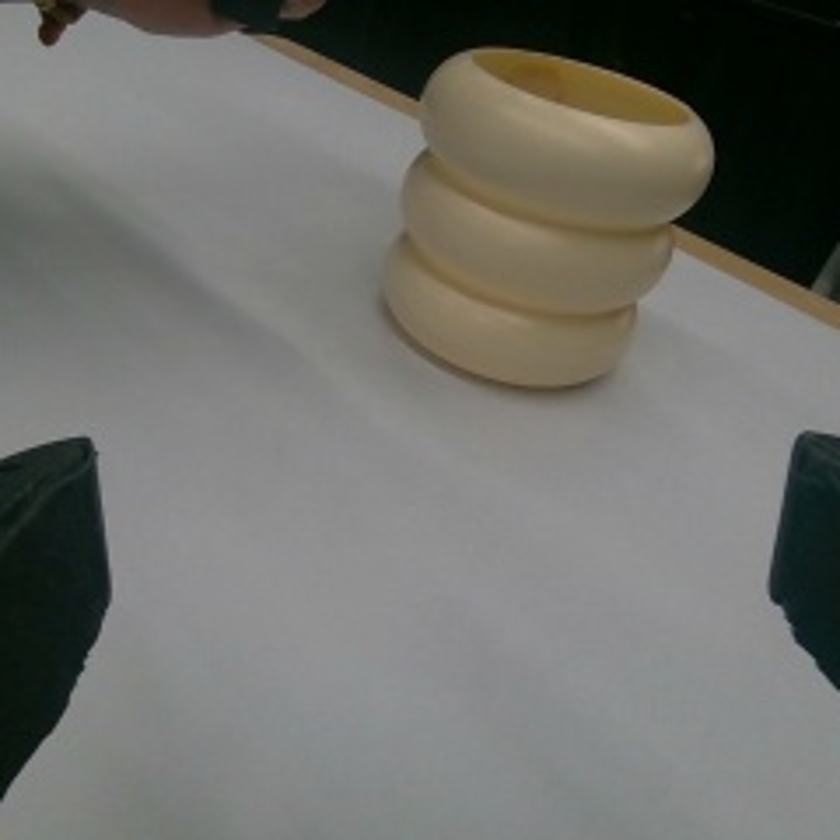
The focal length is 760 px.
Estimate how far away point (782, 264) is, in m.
1.634
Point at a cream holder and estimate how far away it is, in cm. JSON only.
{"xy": [561, 166], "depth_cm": 23.2}
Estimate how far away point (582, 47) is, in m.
1.541
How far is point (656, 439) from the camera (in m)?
0.282
